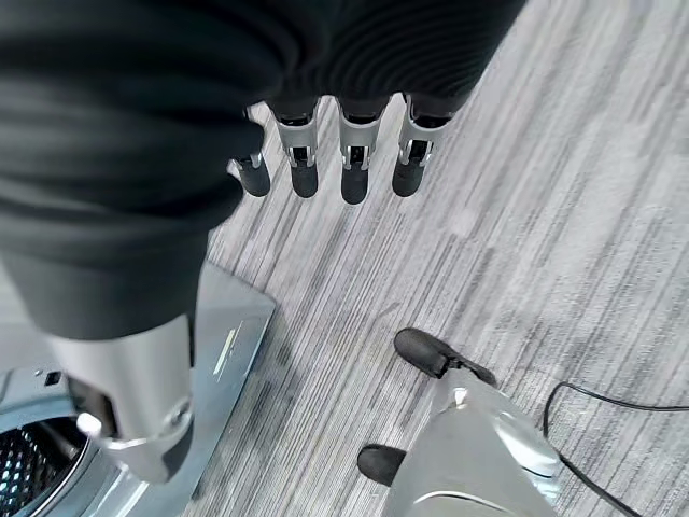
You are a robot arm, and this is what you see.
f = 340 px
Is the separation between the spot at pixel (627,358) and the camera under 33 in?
Yes
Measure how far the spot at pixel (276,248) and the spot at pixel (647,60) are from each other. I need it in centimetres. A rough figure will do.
Roughly 72 cm
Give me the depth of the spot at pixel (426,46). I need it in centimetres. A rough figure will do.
Roughly 7 cm
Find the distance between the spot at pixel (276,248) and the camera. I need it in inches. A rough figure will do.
Roughly 29 in
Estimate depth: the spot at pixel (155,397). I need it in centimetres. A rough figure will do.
Roughly 6 cm
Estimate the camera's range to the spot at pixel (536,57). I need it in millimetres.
Roughly 592 mm
